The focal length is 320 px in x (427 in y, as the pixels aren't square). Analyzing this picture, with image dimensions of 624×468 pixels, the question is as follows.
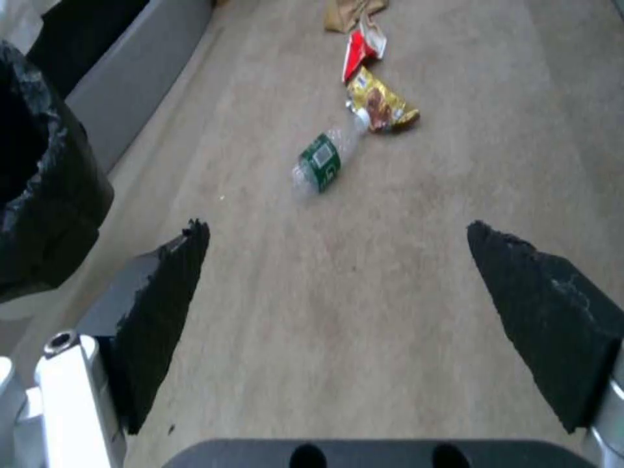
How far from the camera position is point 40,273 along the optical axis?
16.08 inches

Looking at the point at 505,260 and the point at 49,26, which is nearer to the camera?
the point at 505,260

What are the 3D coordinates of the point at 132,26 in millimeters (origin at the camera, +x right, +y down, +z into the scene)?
(-596, -520, 1038)

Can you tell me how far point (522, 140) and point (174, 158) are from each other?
806mm

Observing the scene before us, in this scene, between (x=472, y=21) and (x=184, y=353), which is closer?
(x=184, y=353)

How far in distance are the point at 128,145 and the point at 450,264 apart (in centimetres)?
102.0

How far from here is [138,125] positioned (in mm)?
1049

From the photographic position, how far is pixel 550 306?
0.272 ft

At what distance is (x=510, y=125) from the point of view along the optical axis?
1.643 feet

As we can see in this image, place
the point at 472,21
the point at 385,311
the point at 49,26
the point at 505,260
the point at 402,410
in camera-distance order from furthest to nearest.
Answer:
the point at 49,26, the point at 472,21, the point at 385,311, the point at 402,410, the point at 505,260

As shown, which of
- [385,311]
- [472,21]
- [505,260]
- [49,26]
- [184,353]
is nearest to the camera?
[505,260]

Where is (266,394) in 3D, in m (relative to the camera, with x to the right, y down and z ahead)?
(-0.065, 0.163, 0.435)

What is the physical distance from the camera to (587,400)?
75 millimetres

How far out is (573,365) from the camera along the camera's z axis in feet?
0.25

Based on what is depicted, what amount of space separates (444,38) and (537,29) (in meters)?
0.17

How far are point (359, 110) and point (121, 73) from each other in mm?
824

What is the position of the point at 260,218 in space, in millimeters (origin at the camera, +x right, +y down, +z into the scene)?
(-103, -26, 619)

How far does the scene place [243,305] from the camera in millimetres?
527

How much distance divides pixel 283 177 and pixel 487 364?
1.448 feet

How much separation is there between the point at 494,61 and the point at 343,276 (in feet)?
1.39

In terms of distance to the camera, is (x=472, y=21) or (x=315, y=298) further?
(x=472, y=21)

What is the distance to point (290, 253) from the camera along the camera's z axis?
0.54 meters

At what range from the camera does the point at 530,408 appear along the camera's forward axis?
321 mm
